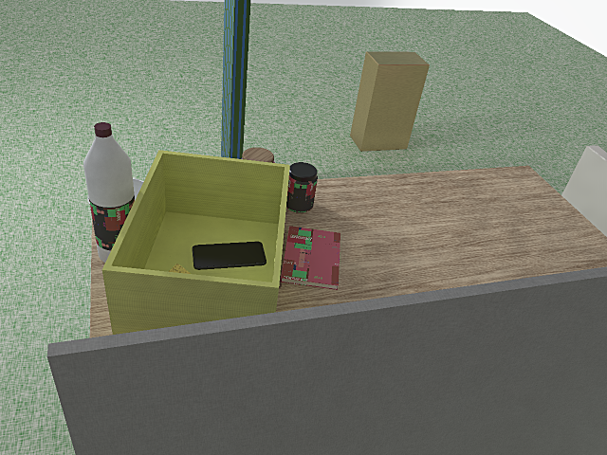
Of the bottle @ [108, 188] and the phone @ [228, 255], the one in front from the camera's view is the bottle.
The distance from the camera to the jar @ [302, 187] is 1.32 m.
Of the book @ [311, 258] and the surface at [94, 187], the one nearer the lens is the surface at [94, 187].
